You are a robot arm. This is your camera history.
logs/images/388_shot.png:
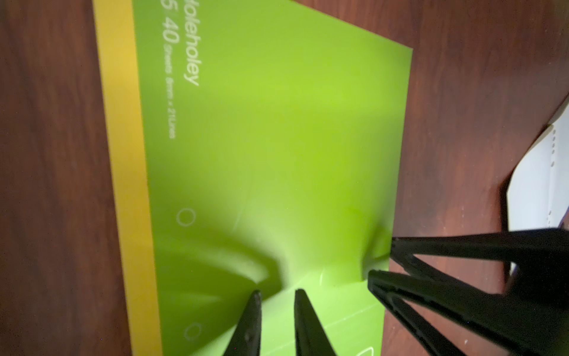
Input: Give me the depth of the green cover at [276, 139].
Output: 93 millimetres
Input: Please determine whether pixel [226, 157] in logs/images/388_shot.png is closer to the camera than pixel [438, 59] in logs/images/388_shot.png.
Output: yes
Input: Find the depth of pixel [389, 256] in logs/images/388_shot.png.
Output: 146 millimetres
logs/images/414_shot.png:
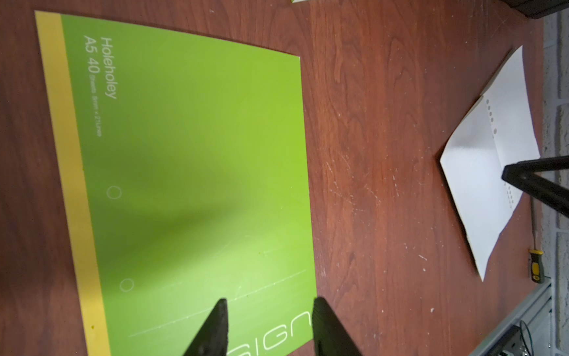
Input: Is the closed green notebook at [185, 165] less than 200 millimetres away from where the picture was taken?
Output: yes
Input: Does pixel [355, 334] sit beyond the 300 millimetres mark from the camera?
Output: no
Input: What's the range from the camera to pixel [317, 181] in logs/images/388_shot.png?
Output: 107 millimetres
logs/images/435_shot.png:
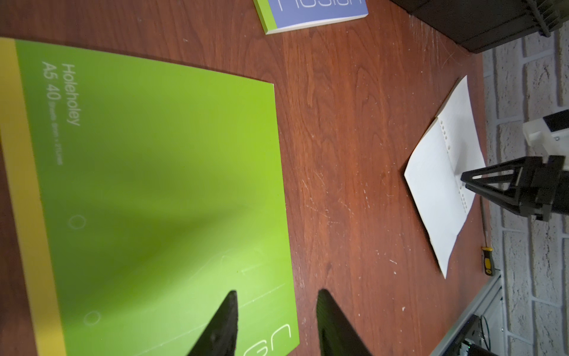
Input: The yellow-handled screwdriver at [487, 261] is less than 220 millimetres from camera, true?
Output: no
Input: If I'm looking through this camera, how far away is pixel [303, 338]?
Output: 184 millimetres
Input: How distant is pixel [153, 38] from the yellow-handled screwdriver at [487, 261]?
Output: 683 millimetres
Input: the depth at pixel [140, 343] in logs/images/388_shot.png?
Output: 80 millimetres
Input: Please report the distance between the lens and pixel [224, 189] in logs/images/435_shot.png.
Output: 146 millimetres
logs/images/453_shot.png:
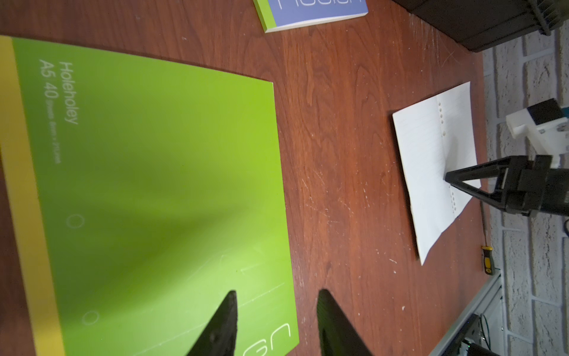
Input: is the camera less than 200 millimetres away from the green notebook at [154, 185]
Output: yes
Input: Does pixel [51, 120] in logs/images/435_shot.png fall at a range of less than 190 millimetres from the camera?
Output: yes
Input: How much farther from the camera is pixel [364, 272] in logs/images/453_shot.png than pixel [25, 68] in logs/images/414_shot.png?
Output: 134 millimetres
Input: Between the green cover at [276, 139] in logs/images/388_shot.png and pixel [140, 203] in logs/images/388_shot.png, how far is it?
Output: 59 millimetres
